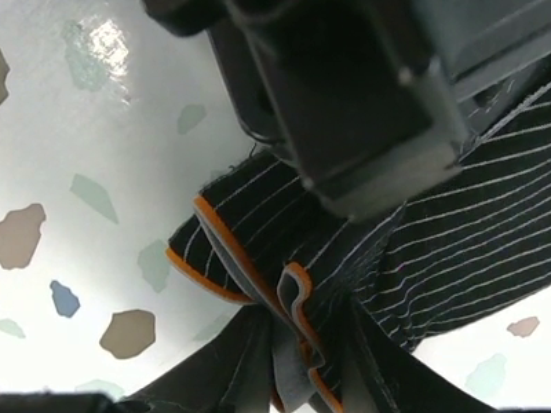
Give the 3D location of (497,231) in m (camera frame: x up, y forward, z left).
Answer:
(-0.007, 0.144, -0.061)

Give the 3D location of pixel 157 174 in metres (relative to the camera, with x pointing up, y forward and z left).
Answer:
(0.008, 0.139, 0.029)

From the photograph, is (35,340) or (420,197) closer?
(420,197)

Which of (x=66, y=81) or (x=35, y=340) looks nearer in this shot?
(x=66, y=81)

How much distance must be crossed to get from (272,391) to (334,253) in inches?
1.68

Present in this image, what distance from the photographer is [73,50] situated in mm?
125

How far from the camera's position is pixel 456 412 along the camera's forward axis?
0.070 meters

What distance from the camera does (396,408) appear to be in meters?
0.072

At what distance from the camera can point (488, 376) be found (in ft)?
0.590

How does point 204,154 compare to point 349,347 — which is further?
point 204,154

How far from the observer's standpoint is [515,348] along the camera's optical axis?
0.176 m

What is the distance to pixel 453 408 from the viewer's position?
0.071 m

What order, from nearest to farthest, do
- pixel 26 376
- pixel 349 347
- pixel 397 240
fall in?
pixel 349 347, pixel 397 240, pixel 26 376

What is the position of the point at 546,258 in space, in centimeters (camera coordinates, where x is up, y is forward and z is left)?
(-1.5, 15.0, -7.8)

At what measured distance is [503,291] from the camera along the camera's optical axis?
15.3cm

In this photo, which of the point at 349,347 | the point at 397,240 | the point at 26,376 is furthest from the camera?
the point at 26,376

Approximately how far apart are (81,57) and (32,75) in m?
0.012

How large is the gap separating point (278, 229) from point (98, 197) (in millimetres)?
49

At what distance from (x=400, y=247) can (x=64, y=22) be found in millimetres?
94

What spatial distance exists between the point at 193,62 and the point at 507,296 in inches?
4.29

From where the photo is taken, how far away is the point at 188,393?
8.1 centimetres

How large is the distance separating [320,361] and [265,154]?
0.171 ft

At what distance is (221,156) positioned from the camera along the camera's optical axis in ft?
0.454
